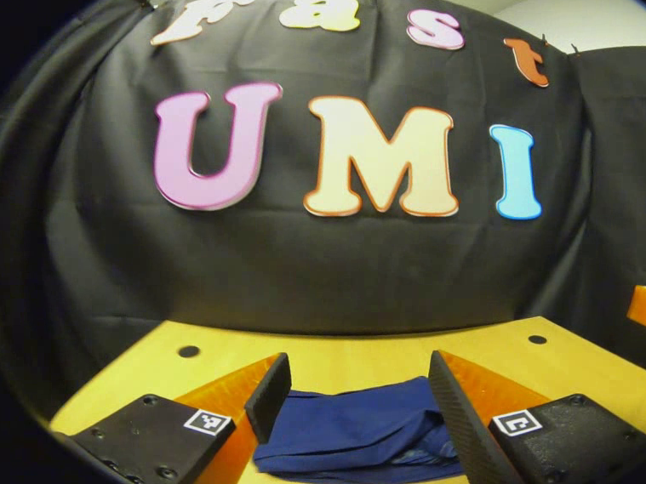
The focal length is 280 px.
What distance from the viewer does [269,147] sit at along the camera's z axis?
50.4 centimetres

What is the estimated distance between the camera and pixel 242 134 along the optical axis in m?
0.494

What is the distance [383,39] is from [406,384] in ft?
2.840

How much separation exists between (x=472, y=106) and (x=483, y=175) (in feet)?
0.668

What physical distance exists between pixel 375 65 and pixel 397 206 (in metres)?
0.383

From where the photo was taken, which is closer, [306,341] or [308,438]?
[308,438]

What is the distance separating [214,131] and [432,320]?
70.4 cm

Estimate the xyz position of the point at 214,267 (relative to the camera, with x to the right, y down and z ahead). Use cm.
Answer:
(-23.8, 6.2, 55.8)

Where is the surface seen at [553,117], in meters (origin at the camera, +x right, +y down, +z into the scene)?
(0.677, -0.441, 0.518)

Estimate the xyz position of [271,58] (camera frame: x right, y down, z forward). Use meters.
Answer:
(-0.137, -0.470, 0.481)

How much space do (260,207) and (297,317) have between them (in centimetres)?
28.7

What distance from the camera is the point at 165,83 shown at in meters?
0.469

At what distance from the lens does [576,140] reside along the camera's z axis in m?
0.520

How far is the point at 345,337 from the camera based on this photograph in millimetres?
617

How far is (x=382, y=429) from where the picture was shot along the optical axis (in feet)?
0.938

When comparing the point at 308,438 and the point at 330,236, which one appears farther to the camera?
the point at 330,236

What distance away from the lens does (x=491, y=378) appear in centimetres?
8.7

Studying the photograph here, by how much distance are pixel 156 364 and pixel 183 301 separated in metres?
0.198

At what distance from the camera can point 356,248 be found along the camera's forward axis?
0.561m

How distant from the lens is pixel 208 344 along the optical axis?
560mm
